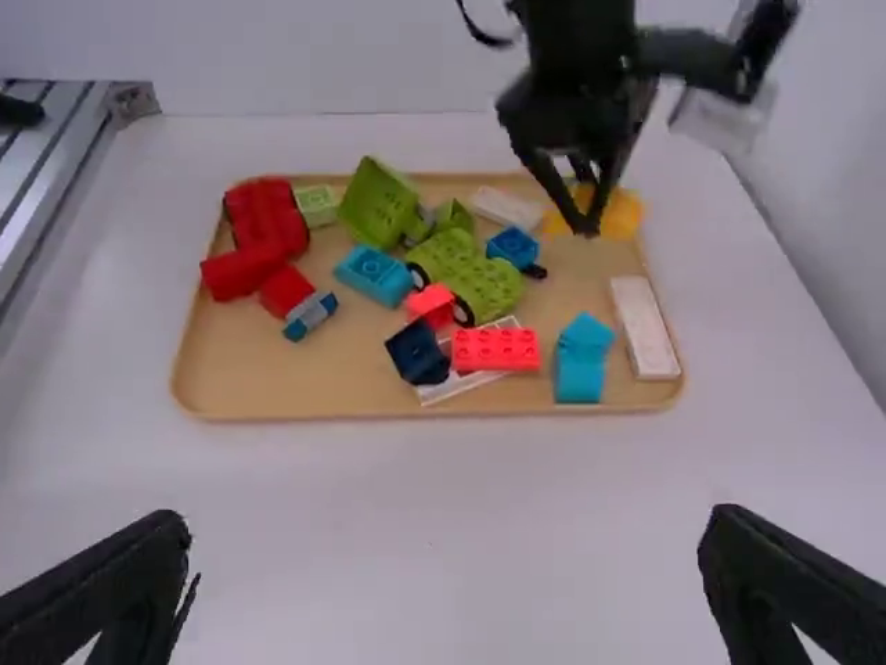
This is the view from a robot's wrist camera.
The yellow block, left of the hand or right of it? right
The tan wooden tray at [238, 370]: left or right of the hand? left
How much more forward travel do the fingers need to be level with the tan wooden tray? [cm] 28.3cm
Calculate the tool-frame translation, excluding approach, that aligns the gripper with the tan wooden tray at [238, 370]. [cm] left by 15.6cm, down by 12.5cm
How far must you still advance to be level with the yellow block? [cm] 28.4cm
